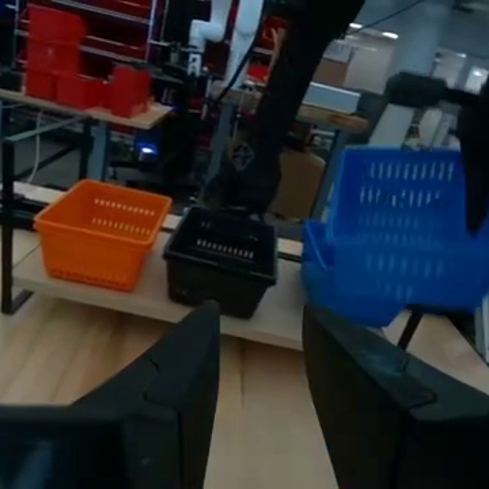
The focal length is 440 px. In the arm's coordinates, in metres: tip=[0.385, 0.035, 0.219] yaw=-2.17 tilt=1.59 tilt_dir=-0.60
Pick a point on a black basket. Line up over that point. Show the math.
Black basket: at (219, 261)
Where the gripper would land: below the picture
Offset right in the picture ≈ 0.001 m
Offset up in the picture ≈ 0.305 m
Picture right, in the arm's axes = (cos(yaw), sin(yaw)) = (cos(-2.17), sin(-2.17)) = (-0.564, -0.826)
Picture up, in the arm's axes = (-sin(yaw), cos(yaw)) = (0.826, -0.564)
Move = offset right × picture right + offset up × picture up = 0.001 × (-0.564, -0.826) + 0.305 × (0.826, -0.564) = (0.251, -0.173) m
Goal = tip + move = (0.385, 0.035) + (0.251, -0.173) = (0.636, -0.138) m
Distance to move = √(0.251² + (-0.173)²) = 0.305 m
Lined up already (within 0.02 m)? 0.305 ≥ 0.02, so no
